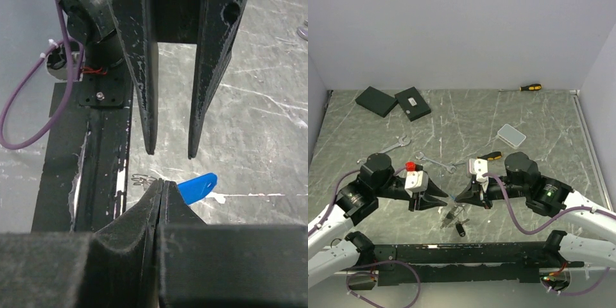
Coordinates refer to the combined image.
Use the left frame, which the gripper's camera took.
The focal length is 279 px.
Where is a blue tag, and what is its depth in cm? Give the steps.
Position in the image: (199, 187)
Endpoints: (195, 177), (204, 198)
Size in the image = sqrt((204 - 195)^2 + (198 - 177)^2) = 23 px
Physical size: about 1.5 cm
Depth = focal length * physical size / size in the image = 279 * 1.5 / 23 = 18.2 cm
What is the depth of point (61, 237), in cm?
3.4
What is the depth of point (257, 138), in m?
0.418
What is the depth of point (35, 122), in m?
0.425
